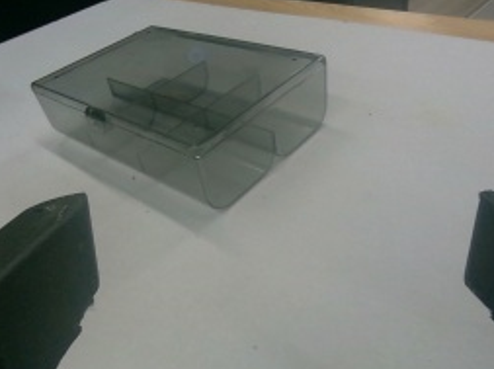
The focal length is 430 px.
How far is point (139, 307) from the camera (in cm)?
20.9
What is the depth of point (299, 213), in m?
0.243
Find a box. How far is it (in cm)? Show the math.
Location: (204, 122)
Edge pixels: (33, 90), (308, 138)
Apparent size = √((308 − 33)² + (138 − 90)²) = 279 px
Actual size ≈ 20.4 cm
Distance from the camera = focal length × actual size / apparent size = 430 × 20.4 / 279 = 31.4 cm
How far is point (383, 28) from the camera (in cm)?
42.2
